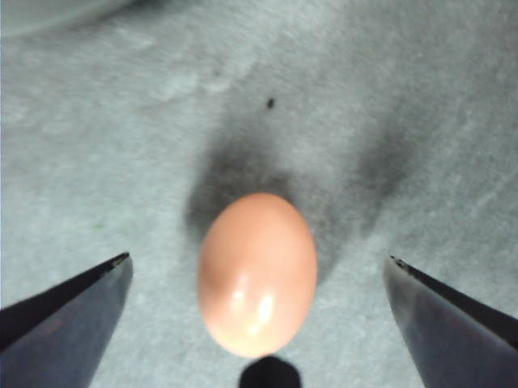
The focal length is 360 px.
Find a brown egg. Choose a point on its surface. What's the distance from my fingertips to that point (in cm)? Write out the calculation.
Where the fingertips would meet: at (265, 263), depth ≈ 13.4 cm
Brown egg: at (257, 258), depth ≈ 11.7 cm
Forward = object depth − fingertip depth = 11.7 − 13.4 = -1.7 cm
Right of the fingertips ≈ -0.2 cm
Down from the fingertips ≈ -0.5 cm
Distance = √(forward² + right² + down²) = √((-1.7)² + (-0.2)² + (-0.5)²) = 1.8 cm
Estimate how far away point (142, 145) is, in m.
0.149
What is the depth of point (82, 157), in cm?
15.2
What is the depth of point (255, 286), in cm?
11.6
